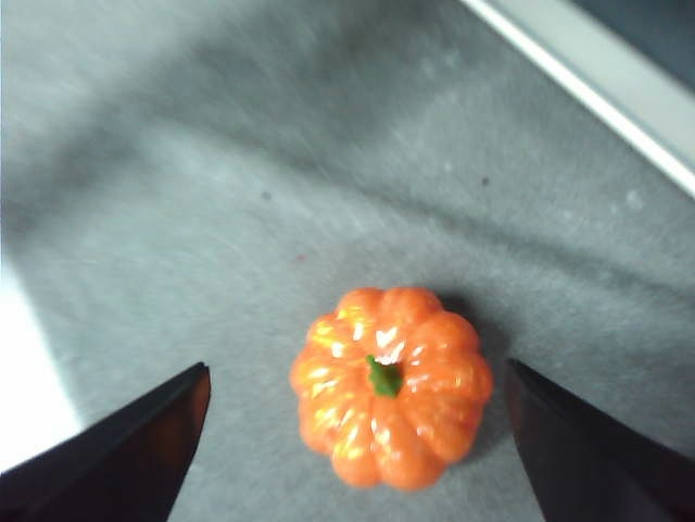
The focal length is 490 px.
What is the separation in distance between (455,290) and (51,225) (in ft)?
0.810

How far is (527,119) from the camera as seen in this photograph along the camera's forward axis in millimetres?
242

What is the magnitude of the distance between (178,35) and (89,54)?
68 millimetres

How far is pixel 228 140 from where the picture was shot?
0.928 feet

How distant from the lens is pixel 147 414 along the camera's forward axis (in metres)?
0.093

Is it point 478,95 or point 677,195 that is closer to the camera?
point 677,195

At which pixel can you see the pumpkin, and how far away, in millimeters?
(392, 386), 171 millimeters

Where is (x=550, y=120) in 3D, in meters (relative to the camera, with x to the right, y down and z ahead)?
(0.094, -0.068, 0.239)

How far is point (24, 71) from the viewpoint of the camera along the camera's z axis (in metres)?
0.341

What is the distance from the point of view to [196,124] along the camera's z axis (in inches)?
11.49

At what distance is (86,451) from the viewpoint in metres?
0.081

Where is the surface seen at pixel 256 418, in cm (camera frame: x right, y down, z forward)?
(-4.8, 7.7, 23.8)

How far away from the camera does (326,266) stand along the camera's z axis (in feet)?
0.814

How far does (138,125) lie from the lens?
30.3cm

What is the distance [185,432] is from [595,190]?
0.657 feet

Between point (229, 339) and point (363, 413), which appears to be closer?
point (363, 413)

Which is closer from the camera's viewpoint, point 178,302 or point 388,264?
point 388,264
